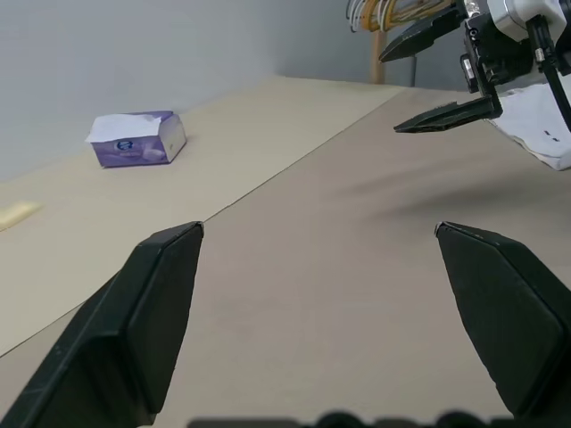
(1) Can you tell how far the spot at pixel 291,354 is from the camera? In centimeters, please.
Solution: Somewhere near 25.3 centimeters.
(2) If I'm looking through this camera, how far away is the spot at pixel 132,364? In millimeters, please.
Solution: I'd estimate 62 millimeters.
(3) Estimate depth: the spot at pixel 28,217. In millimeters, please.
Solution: Around 478 millimeters.
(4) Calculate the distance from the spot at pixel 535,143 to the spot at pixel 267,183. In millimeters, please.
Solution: ~373 millimeters
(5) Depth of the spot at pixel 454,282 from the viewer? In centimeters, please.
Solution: The spot at pixel 454,282 sits about 9.6 centimeters away.
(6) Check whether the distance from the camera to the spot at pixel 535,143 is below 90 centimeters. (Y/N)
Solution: Y
